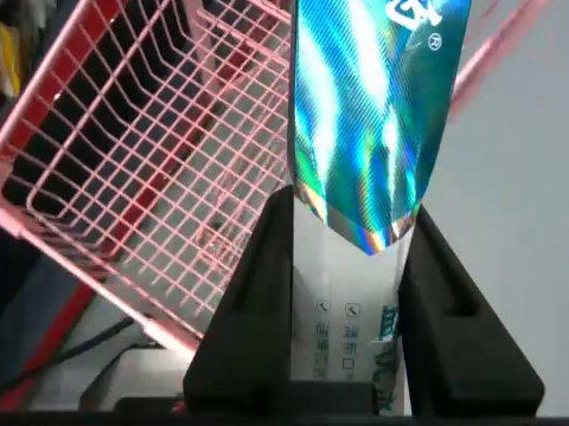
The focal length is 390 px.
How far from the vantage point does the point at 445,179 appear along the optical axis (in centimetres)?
103.7

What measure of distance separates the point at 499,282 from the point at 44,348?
3.974 feet

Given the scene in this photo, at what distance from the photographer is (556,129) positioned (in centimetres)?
102.5

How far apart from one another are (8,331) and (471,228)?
48.78 inches

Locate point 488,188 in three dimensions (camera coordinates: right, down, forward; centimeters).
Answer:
(55.4, -6.5, 102.3)

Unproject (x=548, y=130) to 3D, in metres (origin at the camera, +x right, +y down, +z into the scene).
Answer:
(0.727, -0.227, 1.027)

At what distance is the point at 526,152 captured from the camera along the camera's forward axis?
40.38 inches

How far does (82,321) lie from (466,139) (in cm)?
118.0

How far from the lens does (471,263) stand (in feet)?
3.26

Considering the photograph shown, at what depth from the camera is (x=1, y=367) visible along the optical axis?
1033 millimetres

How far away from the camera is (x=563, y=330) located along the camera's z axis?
0.93 meters

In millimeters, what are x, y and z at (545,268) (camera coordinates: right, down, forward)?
(685, 146, 976)

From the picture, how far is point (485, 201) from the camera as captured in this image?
3.348 ft

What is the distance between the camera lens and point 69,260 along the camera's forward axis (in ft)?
1.31

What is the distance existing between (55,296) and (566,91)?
148.6cm

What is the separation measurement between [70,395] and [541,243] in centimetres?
133.1

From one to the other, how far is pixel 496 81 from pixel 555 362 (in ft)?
2.47

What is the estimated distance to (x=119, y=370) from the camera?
0.84 metres
